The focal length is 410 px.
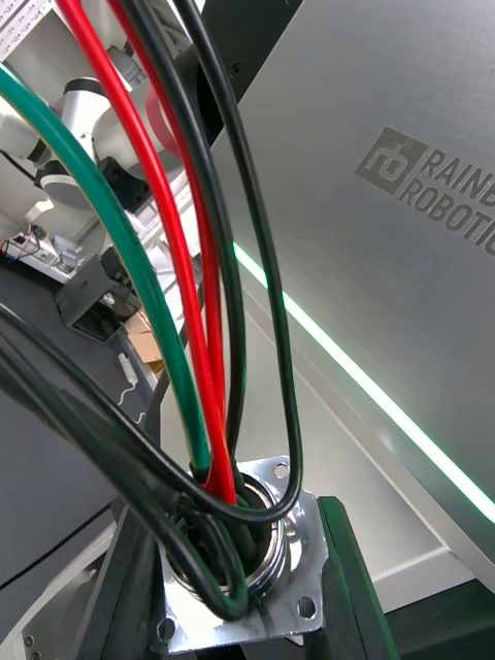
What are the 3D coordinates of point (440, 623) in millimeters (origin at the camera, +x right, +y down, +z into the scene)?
(55, 82, 111)

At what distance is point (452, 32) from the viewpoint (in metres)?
0.117

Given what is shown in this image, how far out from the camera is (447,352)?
0.104m

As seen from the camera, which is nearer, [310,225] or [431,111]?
[431,111]

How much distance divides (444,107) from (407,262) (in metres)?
0.045

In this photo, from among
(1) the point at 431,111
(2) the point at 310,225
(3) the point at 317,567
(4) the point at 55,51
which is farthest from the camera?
(4) the point at 55,51

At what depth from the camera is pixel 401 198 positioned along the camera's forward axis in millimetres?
120

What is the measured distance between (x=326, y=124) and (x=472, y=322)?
8.9 centimetres

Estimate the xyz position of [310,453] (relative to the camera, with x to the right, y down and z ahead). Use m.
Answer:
(0.023, 0.043, 0.139)

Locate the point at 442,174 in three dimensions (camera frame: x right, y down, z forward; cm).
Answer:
(5.5, -4.3, 11.2)

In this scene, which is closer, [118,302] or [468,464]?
[468,464]

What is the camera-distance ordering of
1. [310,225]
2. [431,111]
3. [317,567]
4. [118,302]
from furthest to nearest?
[118,302]
[310,225]
[431,111]
[317,567]

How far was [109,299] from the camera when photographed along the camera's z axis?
2939mm

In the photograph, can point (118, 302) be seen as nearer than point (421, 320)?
No

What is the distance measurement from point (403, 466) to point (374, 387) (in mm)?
23

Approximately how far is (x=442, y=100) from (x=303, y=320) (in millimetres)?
76

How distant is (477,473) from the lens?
95 millimetres

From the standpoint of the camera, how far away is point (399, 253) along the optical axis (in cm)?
11.7

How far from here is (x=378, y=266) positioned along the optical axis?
0.121 m

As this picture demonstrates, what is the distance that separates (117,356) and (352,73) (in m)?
3.097

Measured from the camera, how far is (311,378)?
5.47 inches

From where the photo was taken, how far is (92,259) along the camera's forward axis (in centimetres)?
269.4

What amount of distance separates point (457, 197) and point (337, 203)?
0.039 metres
